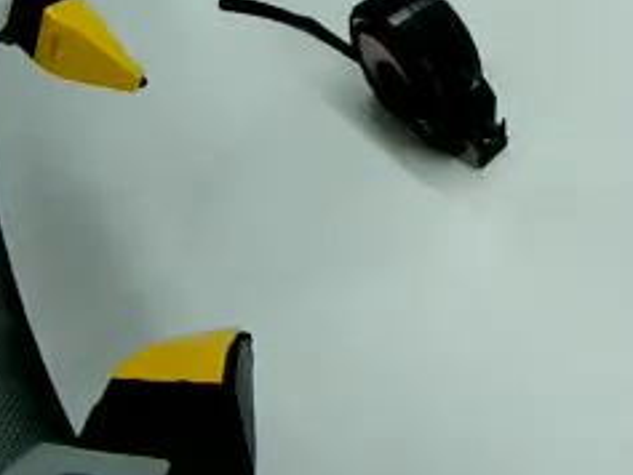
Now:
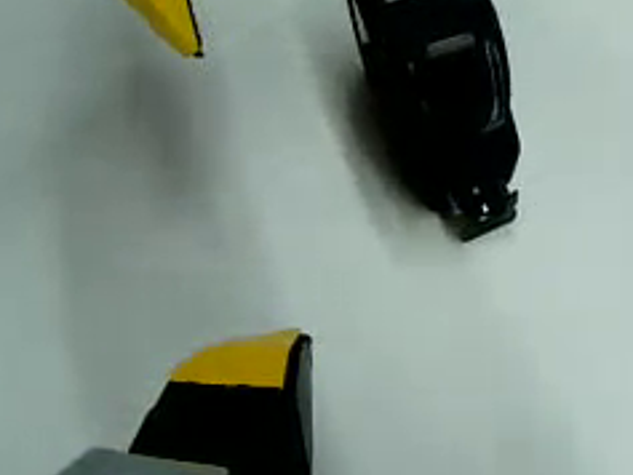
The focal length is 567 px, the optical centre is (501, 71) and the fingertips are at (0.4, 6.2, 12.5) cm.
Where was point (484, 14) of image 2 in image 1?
[453, 17]
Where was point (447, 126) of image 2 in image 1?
[451, 95]
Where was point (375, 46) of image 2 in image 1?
[391, 60]
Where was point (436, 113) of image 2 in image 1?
[444, 87]
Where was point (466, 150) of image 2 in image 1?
[462, 108]
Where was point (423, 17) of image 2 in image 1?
[420, 28]
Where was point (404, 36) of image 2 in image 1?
[413, 44]
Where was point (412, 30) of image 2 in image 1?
[416, 39]
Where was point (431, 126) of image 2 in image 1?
[441, 99]
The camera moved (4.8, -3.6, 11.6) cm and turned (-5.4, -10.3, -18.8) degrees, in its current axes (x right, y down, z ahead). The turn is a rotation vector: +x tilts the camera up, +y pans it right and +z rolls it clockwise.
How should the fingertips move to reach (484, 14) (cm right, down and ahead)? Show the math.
Same point in image 1: (453, 17)
Lens distortion: small
Corrected for the turn = (453, 17) rotated by (5.4, 10.3, 18.8) degrees = (583, -33)
Parallax in x = 583 - 484 = 99 px
Pixels from centre = 583 - 501 = 82 px
Depth = (focal length × move right - pixels from centre × move ahead) / parallax = (567 × 4.8 - 82 × 11.6) / 99 = (2721.6 - 951.2) / 99 = 1770.4 / 99 = 17.9 cm
Right of the camera = (x - centre x) × depth / focal length = (484 - 501) × 17.9 / 567 = -0.5 cm
Down from the camera = (y - centre y) × depth / focal length = (14 - 71) × 17.9 / 567 = -1.8 cm
Offset = (right, down, depth) - fingertips = (-0.5, -1.8, 17.9) - (0.4, 6.2, 12.5) = (-0.9, -8.0, 5.4) cm
Would the fingertips close on that exact spot? no
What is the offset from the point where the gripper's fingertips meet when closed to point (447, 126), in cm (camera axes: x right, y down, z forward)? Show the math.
Same point in image 1: (451, 95)
Lens distortion: small
Corrected for the turn = (451, 95) rotated by (5.4, 10.3, 18.8) degrees = (555, 42)
Parallax in x = 555 - 447 = 108 px
Pixels from centre = 555 - 501 = 54 px
Depth = (focal length × move right - pixels from centre × move ahead) / parallax = (567 × 4.8 - 54 × 11.6) / 108 = (2721.6 - 626.4) / 108 = 2095.2 / 108 = 19.4 cm
Right of the camera = (x - centre x) × depth / focal length = (447 - 501) × 19.4 / 567 = -1.8 cm
Down from the camera = (y - centre y) × depth / focal length = (126 - 71) × 19.4 / 567 = 1.9 cm
Offset = (right, down, depth) - fingertips = (-1.8, 1.9, 19.4) - (0.4, 6.2, 12.5) = (-2.2, -4.3, 6.9) cm
Would the fingertips close on that exact spot? no
